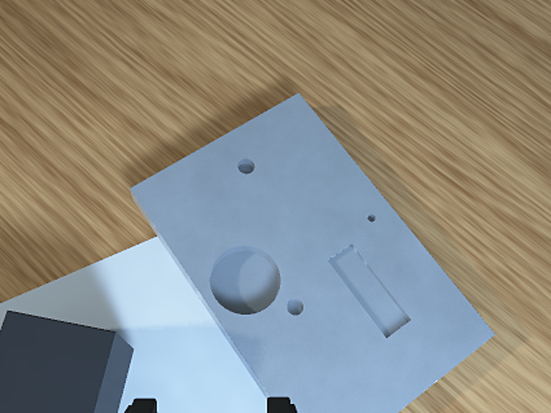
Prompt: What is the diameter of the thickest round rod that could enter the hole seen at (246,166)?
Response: 0.5 inches.

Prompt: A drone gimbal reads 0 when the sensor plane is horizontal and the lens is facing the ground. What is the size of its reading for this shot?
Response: 23 deg.

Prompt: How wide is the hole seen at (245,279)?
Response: 1.8 inches.

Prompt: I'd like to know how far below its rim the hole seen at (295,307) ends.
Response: 0.2 inches.

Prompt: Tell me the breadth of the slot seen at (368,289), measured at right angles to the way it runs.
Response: 0.8 inches.

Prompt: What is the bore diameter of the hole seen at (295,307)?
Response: 0.4 inches.

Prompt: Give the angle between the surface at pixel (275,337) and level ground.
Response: 0 deg.

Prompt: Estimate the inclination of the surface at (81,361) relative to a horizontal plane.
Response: 0 deg.

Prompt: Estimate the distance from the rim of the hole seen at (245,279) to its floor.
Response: 0.5 inches.

